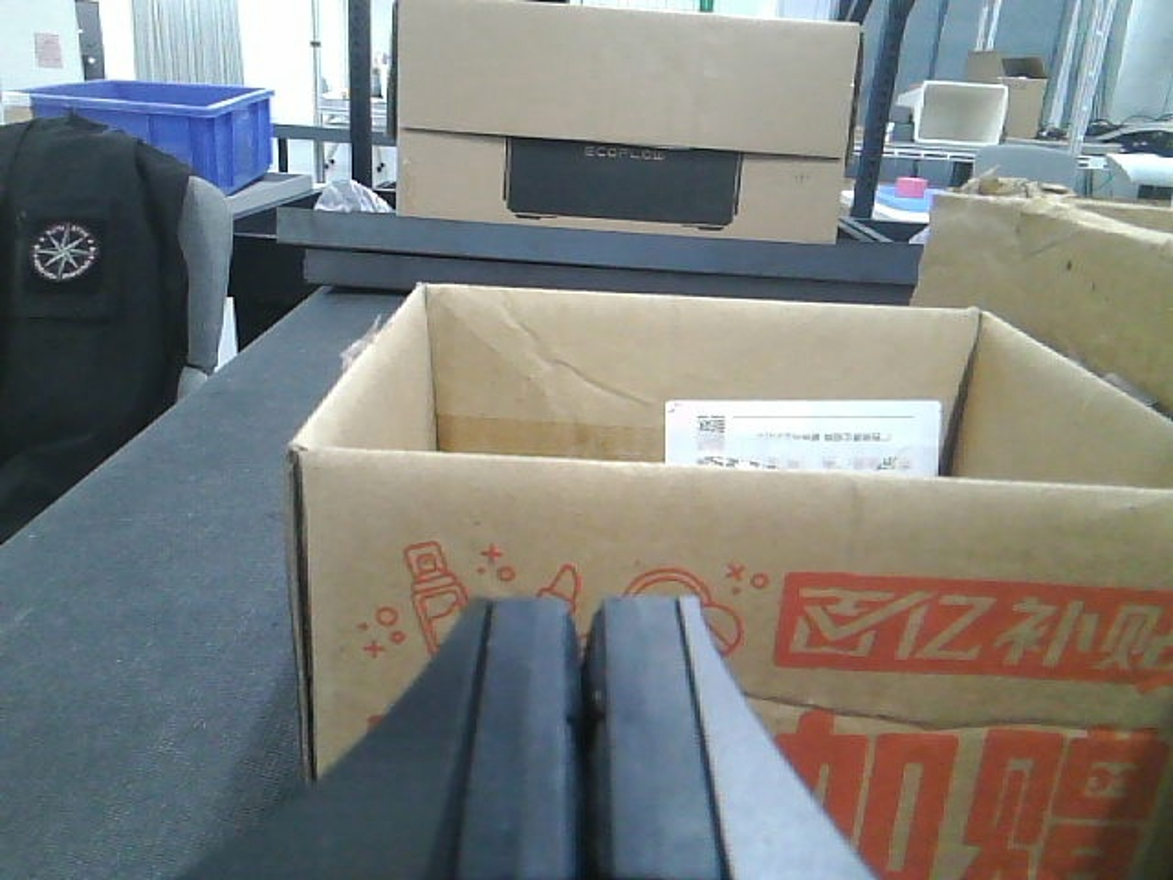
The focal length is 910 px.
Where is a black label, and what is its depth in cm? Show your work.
Pixel: (624, 186)
Endpoints: (506, 175), (736, 189)
Apparent size = sqrt((736 - 506)^2 + (189 - 175)^2) = 230 px
Physical size: about 24.0 cm
Depth = focal length * physical size / apparent size = 910 * 24.0 / 230 = 95.0 cm
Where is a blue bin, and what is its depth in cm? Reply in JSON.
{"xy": [156, 120], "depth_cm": 131.0}
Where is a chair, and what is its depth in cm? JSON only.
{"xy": [83, 296], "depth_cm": 98.9}
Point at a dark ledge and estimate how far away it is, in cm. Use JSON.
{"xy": [605, 257], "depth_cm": 93.5}
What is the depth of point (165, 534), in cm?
45.9
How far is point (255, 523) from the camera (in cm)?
47.0
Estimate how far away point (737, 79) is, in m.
0.914
